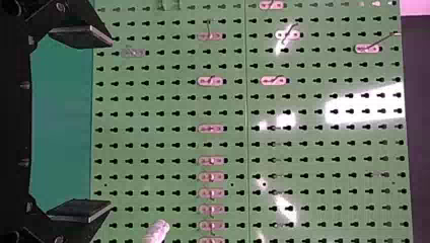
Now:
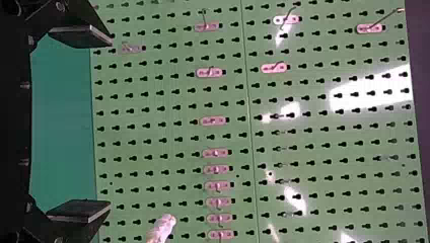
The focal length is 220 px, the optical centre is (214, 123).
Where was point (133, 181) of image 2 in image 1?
[128, 184]
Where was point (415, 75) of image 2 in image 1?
[407, 96]
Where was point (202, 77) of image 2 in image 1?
[203, 85]
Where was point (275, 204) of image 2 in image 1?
[267, 214]
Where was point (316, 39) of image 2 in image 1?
[316, 56]
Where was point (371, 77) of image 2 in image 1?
[366, 95]
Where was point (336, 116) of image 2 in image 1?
[331, 132]
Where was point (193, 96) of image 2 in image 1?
[192, 103]
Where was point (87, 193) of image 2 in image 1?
[82, 194]
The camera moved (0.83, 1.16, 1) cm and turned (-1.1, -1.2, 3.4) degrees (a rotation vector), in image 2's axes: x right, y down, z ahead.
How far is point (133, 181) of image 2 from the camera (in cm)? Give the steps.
Same point in image 1: (128, 184)
Lens distortion: small
Corrected for the turn = (128, 184) rotated by (1.1, 1.2, -3.4) degrees = (137, 184)
Disparity in x = 137 − 133 = 4 px, too small to triangulate
Depth ≈ 68.3 cm
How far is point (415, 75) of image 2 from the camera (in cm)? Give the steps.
Same point in image 1: (407, 96)
Lens distortion: small
Corrected for the turn = (407, 96) rotated by (1.1, 1.2, -3.4) degrees = (414, 79)
Disparity in y = 79 − 75 = 4 px, too small to triangulate
Depth ≈ 78.2 cm
